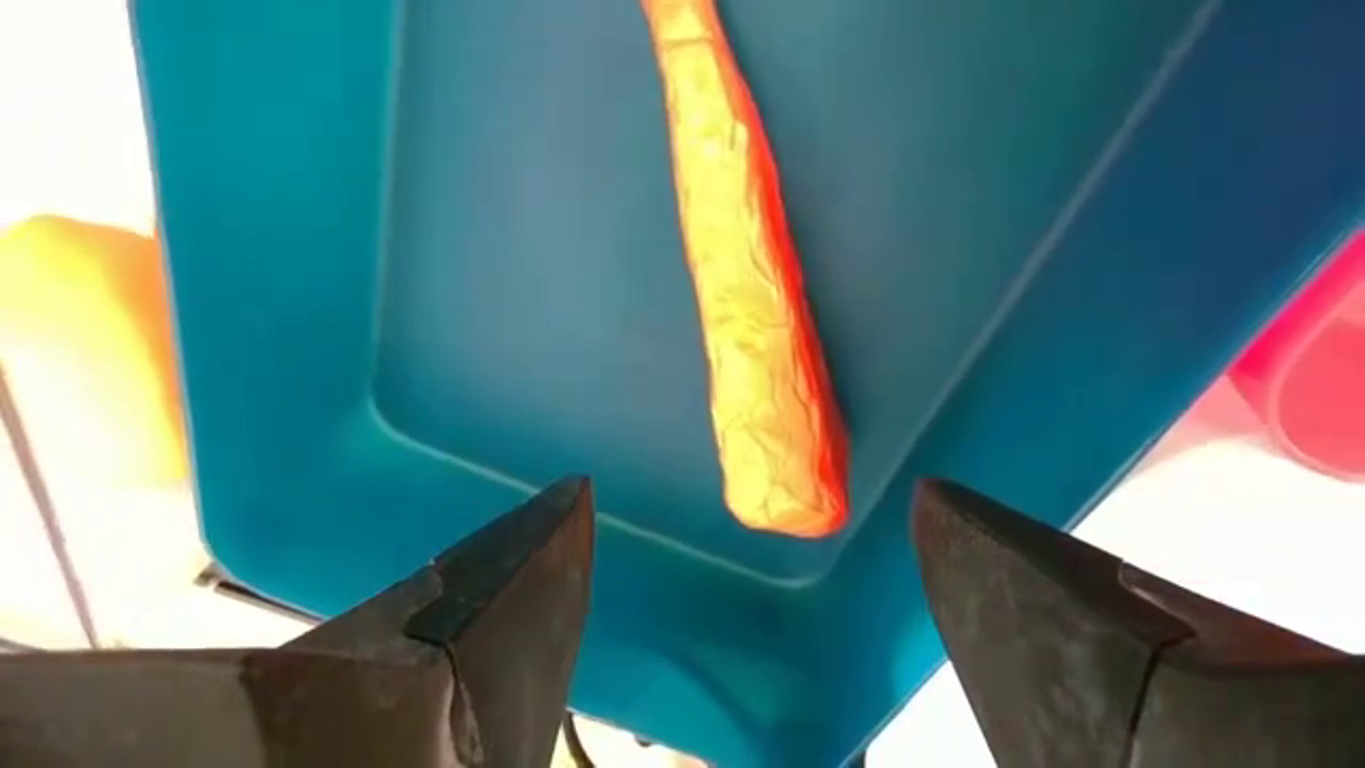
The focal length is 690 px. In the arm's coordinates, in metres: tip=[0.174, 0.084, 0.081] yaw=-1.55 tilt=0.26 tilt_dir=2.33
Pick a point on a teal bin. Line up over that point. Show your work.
Teal bin: pixel (1073, 163)
Where the gripper would land: (786, 335)
Offset right in the image ≈ 0.062 m
Offset up in the image ≈ 0.038 m
Image right, in the arm's axes = (cos(yaw), sin(yaw)) = (cos(-1.55), sin(-1.55)) = (0.021, -1.000)
Image up, in the arm's axes = (-sin(yaw), cos(yaw)) = (1.000, 0.021)
Move = offset right × image right + offset up × image up = 0.062 × (0.021, -1.000) + 0.038 × (1.000, 0.021) = (0.039, -0.061) m
Goal = tip + move = (0.174, 0.084) + (0.039, -0.061) = (0.213, 0.023) m
Length of the move = √(0.039² + (-0.061)²) = 0.072 m
Lined up to begin with (within 0.02 m)? 0.072 ≥ 0.02, so no
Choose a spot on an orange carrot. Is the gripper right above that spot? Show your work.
Orange carrot: pixel (775, 408)
Where the gripper would land: (786, 335)
Offset right in the image ≈ -0.001 m
Offset up in the image ≈ -0.018 m
Image right, in the arm's axes = (cos(yaw), sin(yaw)) = (cos(-1.55), sin(-1.55)) = (0.021, -1.000)
Image up, in the arm's axes = (-sin(yaw), cos(yaw)) = (1.000, 0.021)
Move = offset right × image right + offset up × image up = -0.001 × (0.021, -1.000) + (-0.018) × (1.000, 0.021) = (-0.018, 0.001) m
Goal = tip + move = (0.174, 0.084) + (-0.018, 0.001) = (0.156, 0.085) m
Length of the move = √((-0.018)² + 0.001²) = 0.018 m
Lined up (within 0.02 m)? 0.018 < 0.02, so yes
